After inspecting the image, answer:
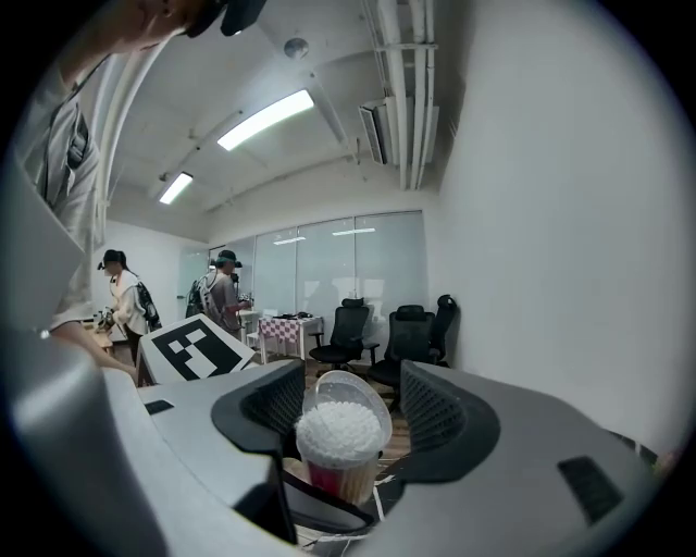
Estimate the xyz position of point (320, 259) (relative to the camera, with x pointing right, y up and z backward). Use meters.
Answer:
(-0.560, 0.386, -2.985)

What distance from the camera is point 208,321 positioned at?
0.408 ft

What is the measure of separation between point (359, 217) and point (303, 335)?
2.171 m

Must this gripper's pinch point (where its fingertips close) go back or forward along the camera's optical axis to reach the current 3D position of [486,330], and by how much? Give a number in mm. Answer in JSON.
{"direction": "forward", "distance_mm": 1019}

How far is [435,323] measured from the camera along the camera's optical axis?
1.997m

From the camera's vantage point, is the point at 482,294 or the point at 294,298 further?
the point at 294,298

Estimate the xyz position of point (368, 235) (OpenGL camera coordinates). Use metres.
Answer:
(0.299, 0.771, -2.760)

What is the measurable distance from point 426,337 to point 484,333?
65.4 centimetres

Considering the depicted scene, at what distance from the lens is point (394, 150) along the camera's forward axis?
6.217 feet

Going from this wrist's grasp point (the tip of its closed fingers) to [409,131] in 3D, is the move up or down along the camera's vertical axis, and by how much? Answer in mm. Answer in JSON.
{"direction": "up", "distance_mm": 1822}

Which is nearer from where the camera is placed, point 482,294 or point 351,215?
point 482,294

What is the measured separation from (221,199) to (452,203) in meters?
5.196

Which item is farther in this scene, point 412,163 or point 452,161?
point 412,163

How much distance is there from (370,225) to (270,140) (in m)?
2.360

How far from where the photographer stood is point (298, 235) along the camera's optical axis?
316.8 cm

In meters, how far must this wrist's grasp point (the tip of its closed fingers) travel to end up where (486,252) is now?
1.564

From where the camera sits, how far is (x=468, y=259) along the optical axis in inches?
60.38

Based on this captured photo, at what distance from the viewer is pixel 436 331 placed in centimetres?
190.7

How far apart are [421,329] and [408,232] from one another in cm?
157.7

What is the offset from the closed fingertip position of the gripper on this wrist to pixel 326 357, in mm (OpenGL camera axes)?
(-273, -848, -1709)

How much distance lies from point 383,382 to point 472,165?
2.116 metres

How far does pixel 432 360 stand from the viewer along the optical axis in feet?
4.313

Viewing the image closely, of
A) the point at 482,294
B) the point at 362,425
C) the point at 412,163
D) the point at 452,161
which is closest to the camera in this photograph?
the point at 362,425

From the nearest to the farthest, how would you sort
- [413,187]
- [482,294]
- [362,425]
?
[362,425]
[482,294]
[413,187]

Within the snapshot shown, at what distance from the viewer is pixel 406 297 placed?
98.45 inches

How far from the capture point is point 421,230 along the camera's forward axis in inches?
98.88

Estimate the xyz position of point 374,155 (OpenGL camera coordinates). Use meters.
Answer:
(0.358, 1.881, -2.107)
